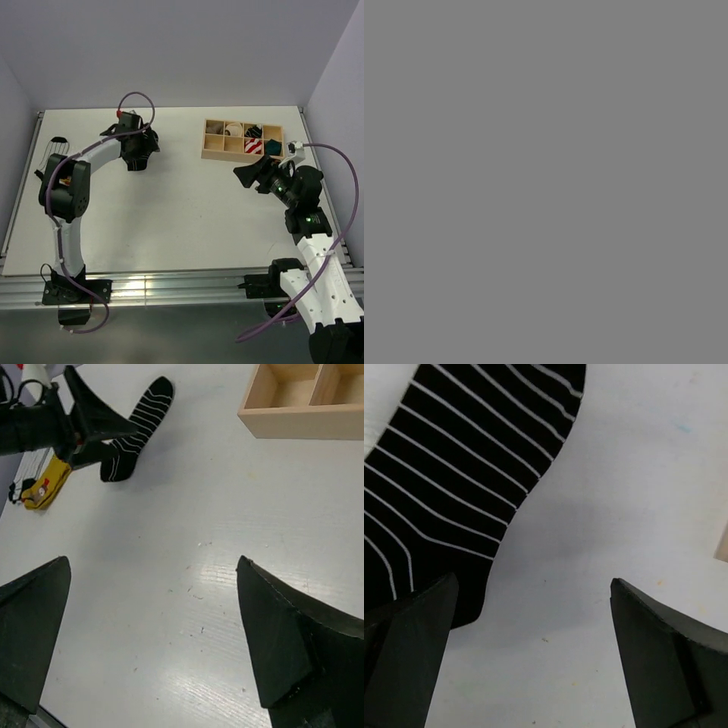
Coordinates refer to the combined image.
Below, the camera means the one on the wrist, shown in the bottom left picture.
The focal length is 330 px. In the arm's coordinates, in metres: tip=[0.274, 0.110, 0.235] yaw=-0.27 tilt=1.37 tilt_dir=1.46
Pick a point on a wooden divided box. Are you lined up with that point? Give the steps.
Wooden divided box: pixel (325, 421)
Going straight down, the gripper lands at: (312, 625)
Gap right in the image ≈ 0.059 m
Gap up in the image ≈ 0.185 m
Image right, in the arm's axes = (cos(yaw), sin(yaw)) = (cos(-0.27), sin(-0.27)) = (0.964, -0.267)
Image up, in the arm's axes = (-sin(yaw), cos(yaw)) = (0.267, 0.964)
Move = gap right · image right + gap up · image up = 0.059 · (0.964, -0.267) + 0.185 · (0.267, 0.964) = (0.106, 0.163) m
Goal = tip + move = (0.274, 0.110) + (0.106, 0.163) = (0.380, 0.273) m
Distance to move = √(0.106² + 0.163²) = 0.194 m
Lined up (within 0.02 m)? 0.194 ≥ 0.02, so no
